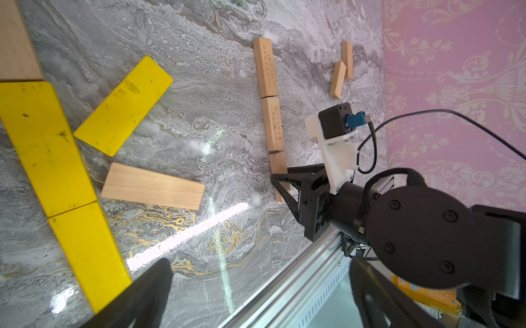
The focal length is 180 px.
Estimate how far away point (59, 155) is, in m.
0.14
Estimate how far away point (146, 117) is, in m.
0.19
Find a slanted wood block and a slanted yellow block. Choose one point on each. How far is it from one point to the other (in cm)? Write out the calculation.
Slanted wood block: at (269, 103), depth ≈ 27.2 cm
Slanted yellow block: at (110, 124), depth ≈ 15.7 cm
Gap in the image plane ≈ 15.0 cm
Depth gap = 27.2 − 15.7 = 11.5 cm
Total distance = √(gap in the image plane² + depth gap²) = √(15.0² + 11.5²) = 18.9 cm
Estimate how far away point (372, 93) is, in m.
0.55
